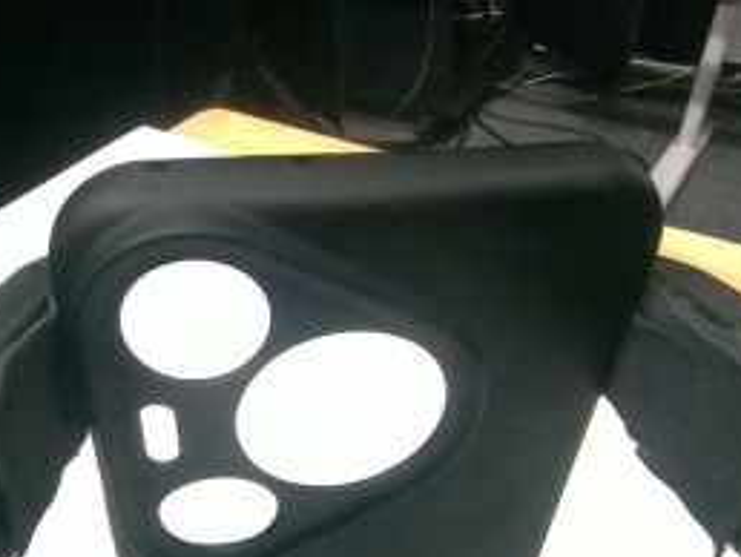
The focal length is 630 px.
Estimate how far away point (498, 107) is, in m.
1.884
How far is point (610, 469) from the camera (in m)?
0.301
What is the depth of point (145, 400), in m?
0.079
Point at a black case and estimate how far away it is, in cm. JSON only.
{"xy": [475, 254], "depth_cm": 7.6}
